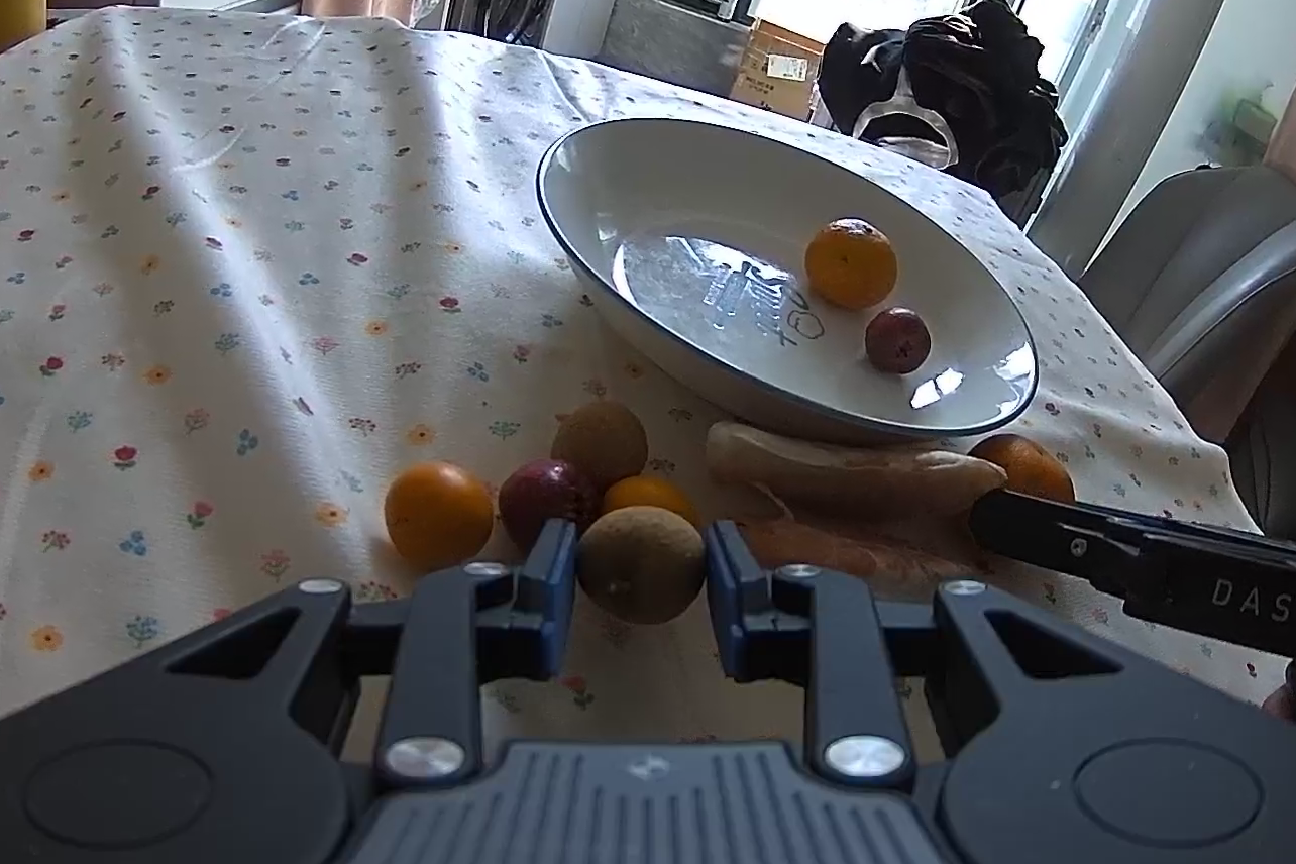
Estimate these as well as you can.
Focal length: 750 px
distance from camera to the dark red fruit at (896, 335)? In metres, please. 0.284
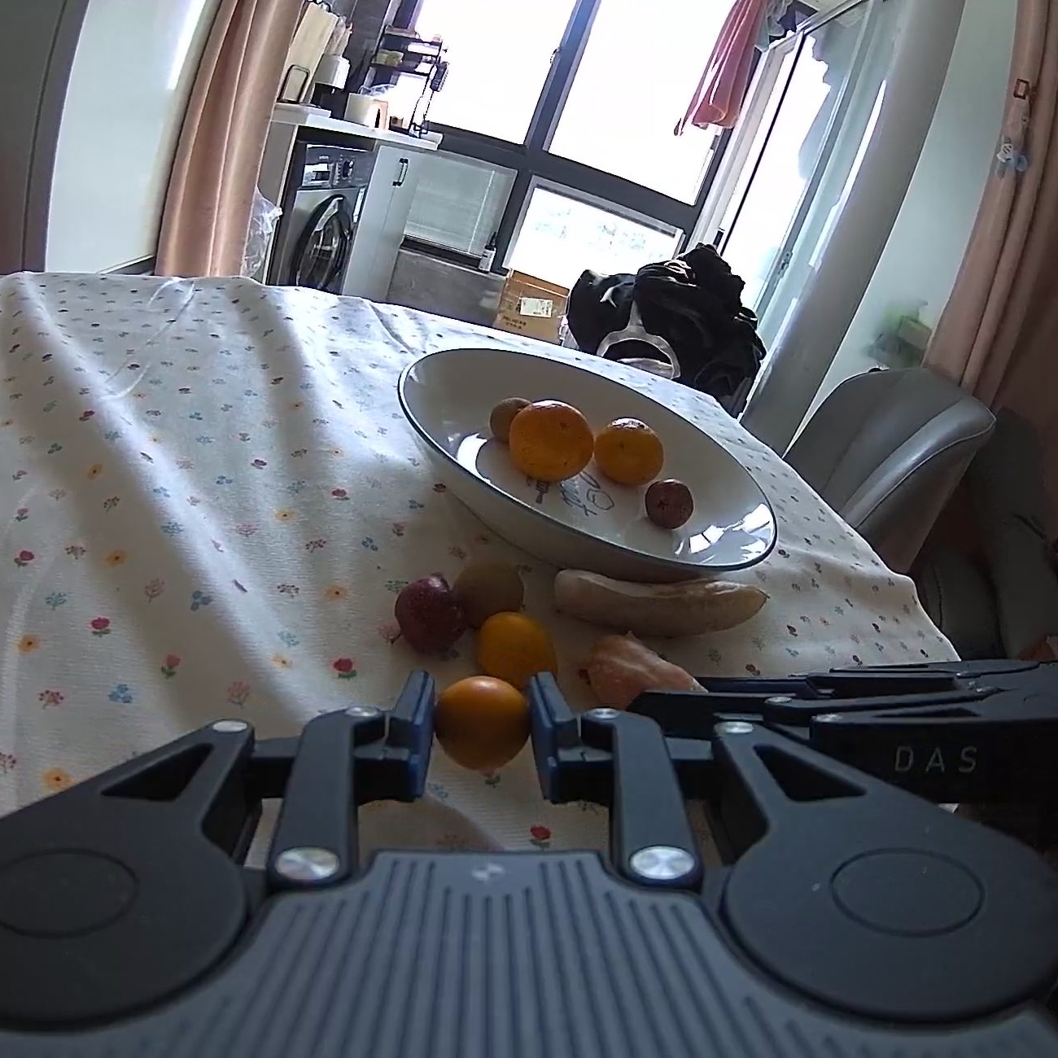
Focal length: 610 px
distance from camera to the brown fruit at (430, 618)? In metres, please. 0.196
